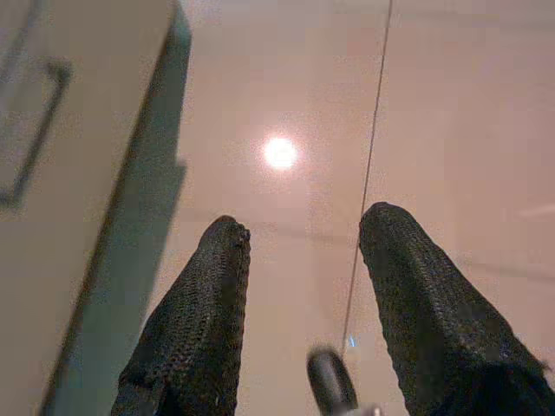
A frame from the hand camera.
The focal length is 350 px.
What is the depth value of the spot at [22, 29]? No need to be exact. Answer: 0.38 m.
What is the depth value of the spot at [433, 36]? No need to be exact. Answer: 0.83 m.
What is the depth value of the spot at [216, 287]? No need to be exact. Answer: 0.07 m.
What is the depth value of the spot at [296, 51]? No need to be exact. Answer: 0.84 m.
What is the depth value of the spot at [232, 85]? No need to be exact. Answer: 0.82 m.
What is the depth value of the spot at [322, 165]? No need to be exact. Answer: 0.75 m.
